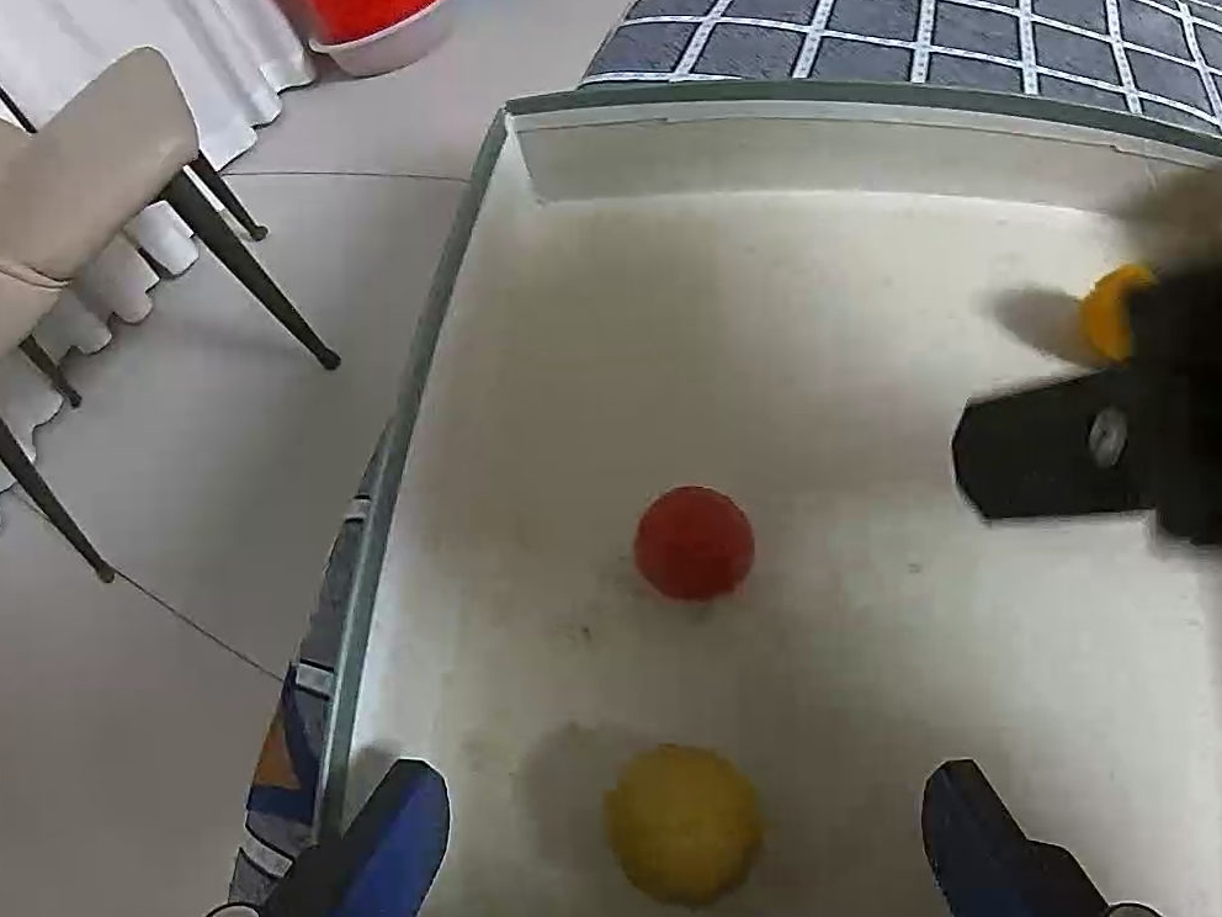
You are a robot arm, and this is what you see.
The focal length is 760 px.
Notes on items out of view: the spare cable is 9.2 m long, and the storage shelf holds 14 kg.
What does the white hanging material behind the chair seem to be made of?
Fabric
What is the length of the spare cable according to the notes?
9.2 m
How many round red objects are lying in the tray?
One
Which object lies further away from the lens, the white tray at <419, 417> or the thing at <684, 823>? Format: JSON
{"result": "white tray"}
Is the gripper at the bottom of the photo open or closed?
Open
